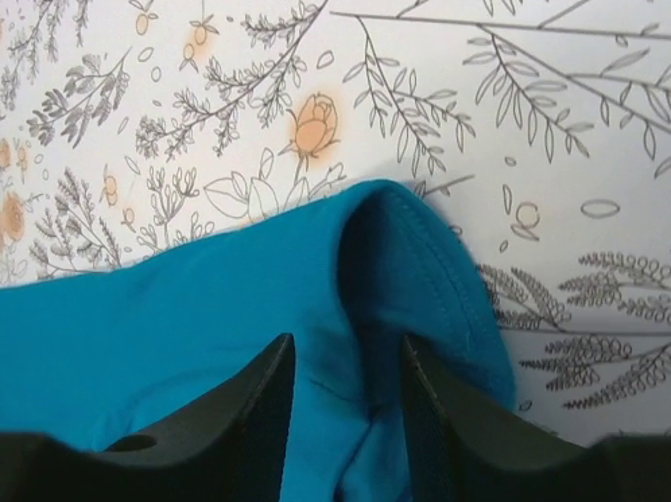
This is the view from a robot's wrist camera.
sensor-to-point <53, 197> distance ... 0.291 meters.
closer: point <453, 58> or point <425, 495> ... Point <425, 495>.
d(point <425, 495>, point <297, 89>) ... 0.128 meters.
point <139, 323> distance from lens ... 0.238 meters.
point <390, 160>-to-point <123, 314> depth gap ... 0.094 meters.
